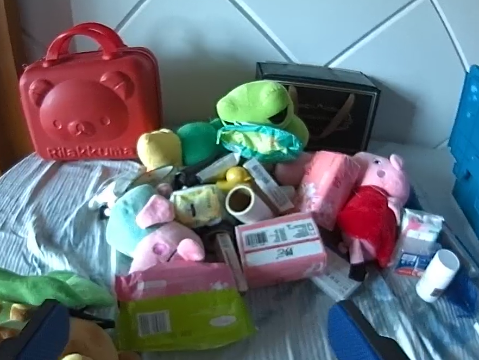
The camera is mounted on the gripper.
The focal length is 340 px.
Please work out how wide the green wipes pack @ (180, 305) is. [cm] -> 10.9 centimeters
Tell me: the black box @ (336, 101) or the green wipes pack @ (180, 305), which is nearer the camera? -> the green wipes pack
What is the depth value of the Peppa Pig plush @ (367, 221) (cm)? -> 45.5 centimeters
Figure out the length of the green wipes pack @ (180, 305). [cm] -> 15.4 centimeters
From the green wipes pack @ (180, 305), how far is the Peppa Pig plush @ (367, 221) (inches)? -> 11.7 inches
